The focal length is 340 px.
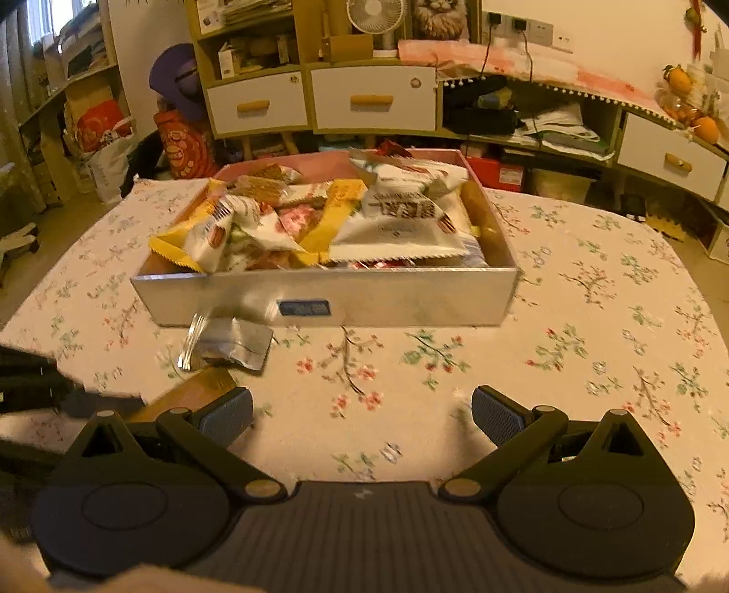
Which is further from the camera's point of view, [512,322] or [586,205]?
[586,205]

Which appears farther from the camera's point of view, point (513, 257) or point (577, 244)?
point (577, 244)

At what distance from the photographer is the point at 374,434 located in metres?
0.165

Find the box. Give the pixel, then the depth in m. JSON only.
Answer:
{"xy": [409, 297], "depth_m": 0.195}

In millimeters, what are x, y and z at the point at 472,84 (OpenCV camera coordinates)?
(300, -613, 739)

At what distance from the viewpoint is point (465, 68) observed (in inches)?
28.04

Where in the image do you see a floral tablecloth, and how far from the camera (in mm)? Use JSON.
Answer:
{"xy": [592, 341], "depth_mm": 193}

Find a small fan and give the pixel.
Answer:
(375, 13)

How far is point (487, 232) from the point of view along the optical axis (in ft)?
0.745

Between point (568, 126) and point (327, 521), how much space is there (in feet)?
3.615

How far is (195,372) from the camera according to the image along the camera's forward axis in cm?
20.0

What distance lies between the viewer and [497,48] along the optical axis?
2.309 ft

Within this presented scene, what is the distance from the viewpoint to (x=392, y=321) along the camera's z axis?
0.690ft

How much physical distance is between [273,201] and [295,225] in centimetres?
2.6

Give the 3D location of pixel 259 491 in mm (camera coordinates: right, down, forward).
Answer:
(-19, 34, 55)

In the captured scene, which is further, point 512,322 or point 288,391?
point 512,322

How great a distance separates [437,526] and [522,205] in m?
0.347

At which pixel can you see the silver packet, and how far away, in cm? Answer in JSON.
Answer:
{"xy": [227, 341], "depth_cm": 19.3}

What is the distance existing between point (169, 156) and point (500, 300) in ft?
4.858

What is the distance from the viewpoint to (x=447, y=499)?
5.4 centimetres

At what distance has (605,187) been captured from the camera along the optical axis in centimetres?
90.7
